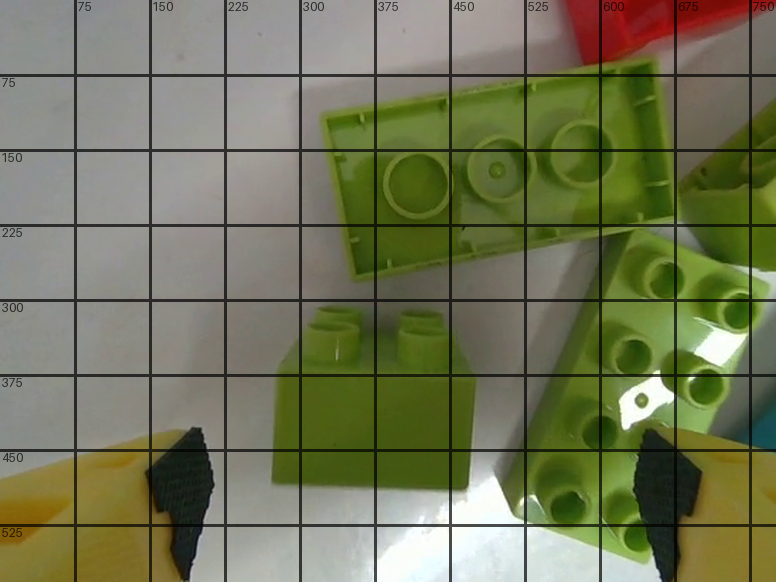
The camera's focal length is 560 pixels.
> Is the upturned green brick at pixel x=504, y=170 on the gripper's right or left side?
right
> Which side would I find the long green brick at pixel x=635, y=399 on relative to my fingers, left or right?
right
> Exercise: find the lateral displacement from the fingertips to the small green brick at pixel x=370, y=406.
left by 8 millimetres
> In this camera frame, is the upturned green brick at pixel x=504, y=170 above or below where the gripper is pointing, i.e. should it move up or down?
up
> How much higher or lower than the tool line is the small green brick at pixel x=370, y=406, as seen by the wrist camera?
up by 12 millimetres
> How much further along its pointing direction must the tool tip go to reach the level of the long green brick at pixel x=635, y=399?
18 millimetres
